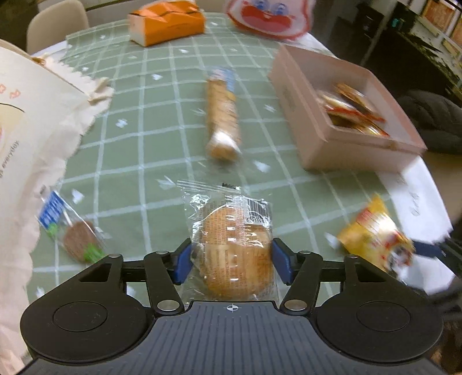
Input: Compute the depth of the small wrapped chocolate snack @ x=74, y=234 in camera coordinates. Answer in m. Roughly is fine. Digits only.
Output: 0.15
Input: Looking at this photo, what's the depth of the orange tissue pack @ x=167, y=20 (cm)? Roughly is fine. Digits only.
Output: 32
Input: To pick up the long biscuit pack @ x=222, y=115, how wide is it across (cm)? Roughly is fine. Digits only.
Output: 3
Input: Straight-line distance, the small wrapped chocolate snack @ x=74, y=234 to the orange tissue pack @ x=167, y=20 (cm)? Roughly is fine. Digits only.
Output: 42
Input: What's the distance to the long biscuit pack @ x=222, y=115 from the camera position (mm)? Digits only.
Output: 224
